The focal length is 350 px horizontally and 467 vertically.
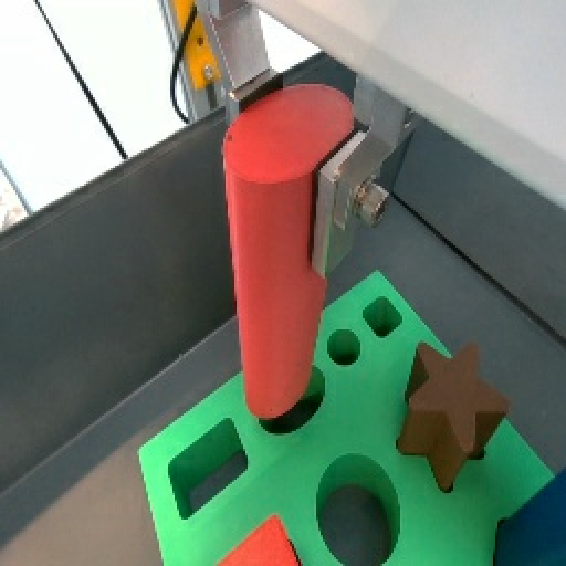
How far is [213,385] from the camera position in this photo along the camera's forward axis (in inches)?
13.02

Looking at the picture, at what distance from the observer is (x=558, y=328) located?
1.007ft

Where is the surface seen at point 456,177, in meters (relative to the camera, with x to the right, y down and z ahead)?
(0.197, -0.086, 0.375)

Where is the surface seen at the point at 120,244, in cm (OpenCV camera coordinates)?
(-13.3, -2.5, 29.3)

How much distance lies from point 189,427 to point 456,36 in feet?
0.817

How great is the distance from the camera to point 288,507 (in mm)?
224

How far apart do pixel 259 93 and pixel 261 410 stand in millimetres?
136

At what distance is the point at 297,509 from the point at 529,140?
0.208m

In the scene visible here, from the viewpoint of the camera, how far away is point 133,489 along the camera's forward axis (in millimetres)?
290

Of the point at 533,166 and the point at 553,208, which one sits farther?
the point at 553,208

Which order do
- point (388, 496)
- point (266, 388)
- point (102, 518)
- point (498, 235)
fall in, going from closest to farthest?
point (266, 388) < point (388, 496) < point (102, 518) < point (498, 235)

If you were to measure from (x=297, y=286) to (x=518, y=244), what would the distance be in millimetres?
295

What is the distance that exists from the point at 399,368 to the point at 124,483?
240mm

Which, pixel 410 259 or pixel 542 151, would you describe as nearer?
pixel 542 151

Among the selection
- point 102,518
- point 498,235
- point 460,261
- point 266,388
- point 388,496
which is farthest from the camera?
point 460,261

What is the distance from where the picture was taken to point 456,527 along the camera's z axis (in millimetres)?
207

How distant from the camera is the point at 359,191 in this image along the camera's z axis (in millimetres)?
109

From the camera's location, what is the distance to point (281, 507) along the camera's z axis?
8.83 inches

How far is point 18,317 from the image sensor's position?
0.884ft

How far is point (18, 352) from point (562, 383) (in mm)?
453

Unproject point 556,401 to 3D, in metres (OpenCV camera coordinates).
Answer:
(0.233, 0.074, 0.285)

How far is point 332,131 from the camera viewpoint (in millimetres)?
118

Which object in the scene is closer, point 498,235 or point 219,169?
point 219,169
